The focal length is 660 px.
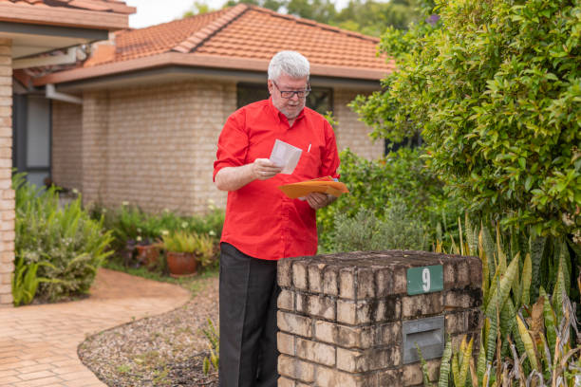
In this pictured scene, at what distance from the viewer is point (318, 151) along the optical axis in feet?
12.4

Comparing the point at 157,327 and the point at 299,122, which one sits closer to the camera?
the point at 299,122

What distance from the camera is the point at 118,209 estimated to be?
42.3ft

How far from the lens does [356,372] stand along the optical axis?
9.53 ft

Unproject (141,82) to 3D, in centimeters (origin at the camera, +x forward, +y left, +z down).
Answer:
(1195, 268, -201)

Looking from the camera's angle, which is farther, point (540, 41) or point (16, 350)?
point (16, 350)

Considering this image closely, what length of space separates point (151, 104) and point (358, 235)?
775cm

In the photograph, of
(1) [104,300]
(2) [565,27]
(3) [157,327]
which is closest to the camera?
(2) [565,27]

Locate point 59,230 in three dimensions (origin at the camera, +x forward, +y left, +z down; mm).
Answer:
(7902, 2756, 447)

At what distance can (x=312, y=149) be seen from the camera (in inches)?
147

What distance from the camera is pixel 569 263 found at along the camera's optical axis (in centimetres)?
411

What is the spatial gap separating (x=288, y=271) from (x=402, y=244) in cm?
195

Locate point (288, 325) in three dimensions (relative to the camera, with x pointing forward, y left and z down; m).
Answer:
(3.31, 0.01, 0.66)

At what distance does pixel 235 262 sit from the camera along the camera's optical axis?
3668mm

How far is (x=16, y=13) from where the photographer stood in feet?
22.3

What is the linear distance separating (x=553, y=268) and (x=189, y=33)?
9.56 meters

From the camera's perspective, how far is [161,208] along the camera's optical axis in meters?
11.9

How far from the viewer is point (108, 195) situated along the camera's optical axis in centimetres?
1322

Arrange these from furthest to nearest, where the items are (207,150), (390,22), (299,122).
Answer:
(390,22), (207,150), (299,122)

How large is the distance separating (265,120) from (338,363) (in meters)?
1.38

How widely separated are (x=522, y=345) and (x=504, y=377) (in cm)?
60

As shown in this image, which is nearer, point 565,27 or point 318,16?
point 565,27

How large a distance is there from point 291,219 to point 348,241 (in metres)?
1.76
